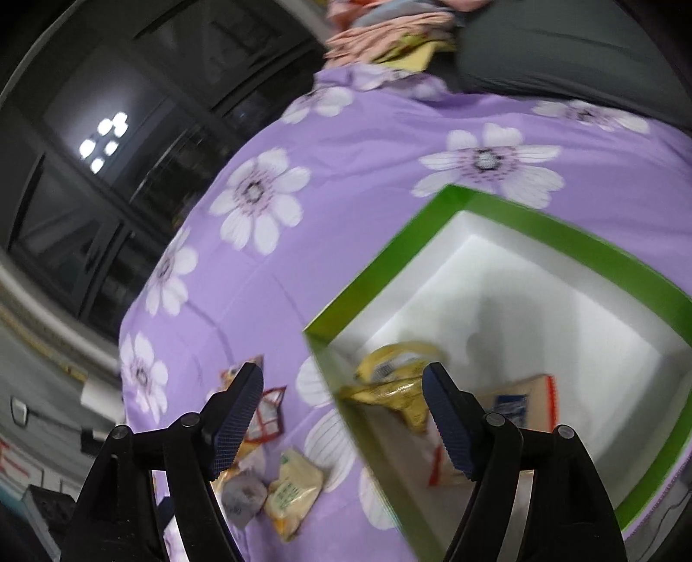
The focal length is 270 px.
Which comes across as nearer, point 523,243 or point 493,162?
point 523,243

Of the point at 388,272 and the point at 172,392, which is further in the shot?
the point at 172,392

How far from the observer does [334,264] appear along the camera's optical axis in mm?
402

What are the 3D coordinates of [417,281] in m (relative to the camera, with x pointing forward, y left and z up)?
(0.267, -0.075, 0.014)

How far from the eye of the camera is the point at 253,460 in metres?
0.29

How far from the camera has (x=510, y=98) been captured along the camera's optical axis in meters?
0.39

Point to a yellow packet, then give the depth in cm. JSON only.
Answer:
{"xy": [398, 389], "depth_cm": 17.5}

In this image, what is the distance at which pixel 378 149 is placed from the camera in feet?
1.55

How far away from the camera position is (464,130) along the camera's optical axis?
37.8 cm

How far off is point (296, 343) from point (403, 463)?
237 mm

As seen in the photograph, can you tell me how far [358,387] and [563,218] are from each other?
10.64 inches

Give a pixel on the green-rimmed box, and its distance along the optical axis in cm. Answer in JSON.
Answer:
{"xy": [389, 255], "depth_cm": 24.0}

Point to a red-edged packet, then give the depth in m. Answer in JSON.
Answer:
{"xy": [523, 402], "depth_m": 0.142}

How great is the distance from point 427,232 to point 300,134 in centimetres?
43.6

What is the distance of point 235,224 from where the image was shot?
1.770 ft

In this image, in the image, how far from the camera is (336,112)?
490 millimetres

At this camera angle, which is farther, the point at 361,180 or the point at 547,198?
the point at 361,180

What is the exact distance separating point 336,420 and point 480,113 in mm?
569

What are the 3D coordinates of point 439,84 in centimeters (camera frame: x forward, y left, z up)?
(39.2, -19.4, 43.1)

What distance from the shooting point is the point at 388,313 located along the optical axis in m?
0.27
